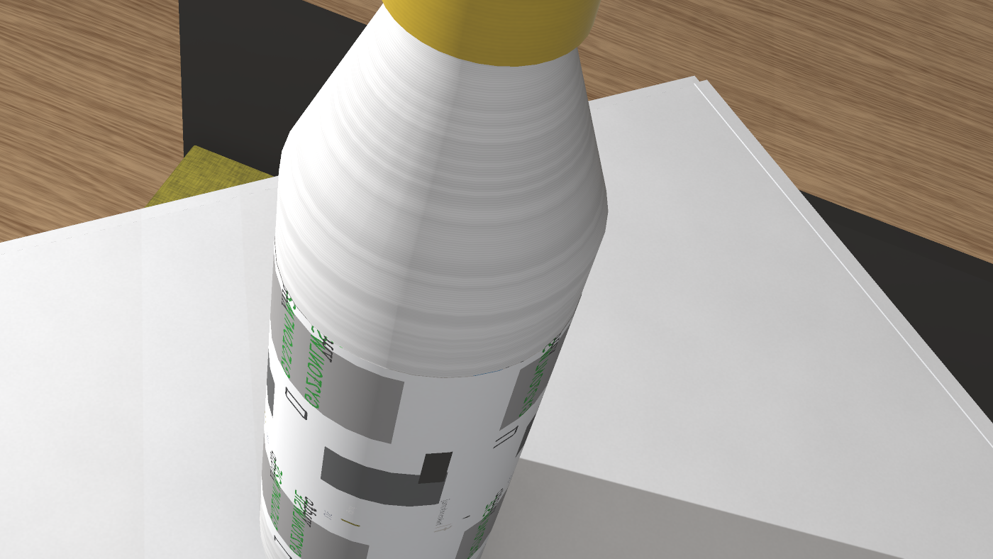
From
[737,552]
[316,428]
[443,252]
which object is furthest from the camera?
[737,552]

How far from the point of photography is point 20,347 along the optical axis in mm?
290

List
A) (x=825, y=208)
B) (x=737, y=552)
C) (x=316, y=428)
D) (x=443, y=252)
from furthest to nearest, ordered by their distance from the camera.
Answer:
(x=825, y=208) → (x=737, y=552) → (x=316, y=428) → (x=443, y=252)

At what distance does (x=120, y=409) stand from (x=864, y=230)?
699mm

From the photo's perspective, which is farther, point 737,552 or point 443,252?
point 737,552

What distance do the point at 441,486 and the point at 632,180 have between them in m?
0.17

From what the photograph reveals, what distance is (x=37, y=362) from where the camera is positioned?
0.29 metres

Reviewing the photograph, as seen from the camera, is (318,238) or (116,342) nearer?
(318,238)

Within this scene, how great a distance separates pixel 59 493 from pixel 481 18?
6.92 inches

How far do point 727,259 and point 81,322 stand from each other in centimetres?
18.1

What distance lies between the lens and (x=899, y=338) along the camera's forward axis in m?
0.34

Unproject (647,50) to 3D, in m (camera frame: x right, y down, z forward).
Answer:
(0.330, -0.500, 2.588)

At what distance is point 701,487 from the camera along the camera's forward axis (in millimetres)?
300

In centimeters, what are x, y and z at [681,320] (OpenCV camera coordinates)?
(5.2, 1.2, 33.3)

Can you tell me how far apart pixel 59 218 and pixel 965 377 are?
5.114 ft

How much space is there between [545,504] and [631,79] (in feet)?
7.53

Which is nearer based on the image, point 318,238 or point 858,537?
point 318,238

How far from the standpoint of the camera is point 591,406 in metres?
0.31

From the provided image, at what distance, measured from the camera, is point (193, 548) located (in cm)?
26.6

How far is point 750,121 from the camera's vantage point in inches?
98.42

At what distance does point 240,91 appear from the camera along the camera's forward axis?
3.263ft

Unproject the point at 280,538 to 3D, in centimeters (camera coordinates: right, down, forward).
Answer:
(-4.6, 5.5, 25.0)

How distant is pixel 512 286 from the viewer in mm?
174
